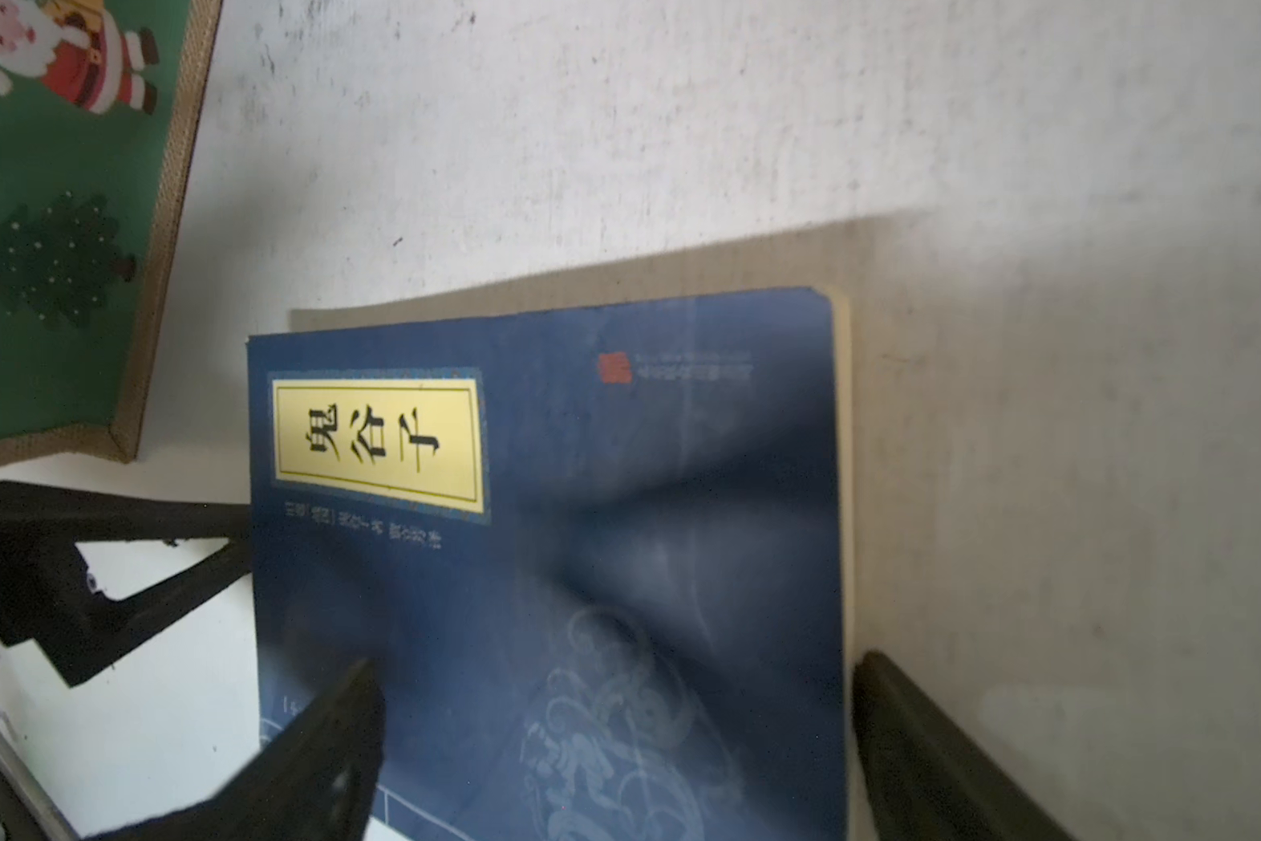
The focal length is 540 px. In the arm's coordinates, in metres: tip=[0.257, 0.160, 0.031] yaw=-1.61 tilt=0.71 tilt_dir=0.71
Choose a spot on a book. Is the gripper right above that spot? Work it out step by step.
Book: pixel (552, 499)
Spot straight below the gripper: (660, 644)
Offset right in the image ≈ -0.026 m
Offset up in the image ≈ 0.027 m
Image right, in the arm's axes = (cos(yaw), sin(yaw)) = (cos(-1.61), sin(-1.61)) = (-0.039, -0.999)
Image up, in the arm's axes = (-sin(yaw), cos(yaw)) = (0.999, -0.039)
Move = offset right × image right + offset up × image up = -0.026 × (-0.039, -0.999) + 0.027 × (0.999, -0.039) = (0.028, 0.025) m
Goal = tip + move = (0.257, 0.160) + (0.028, 0.025) = (0.285, 0.185) m
Length of the move = √(0.028² + 0.025²) = 0.038 m
Lined up (within 0.02 m)? 0.038 ≥ 0.02, so no
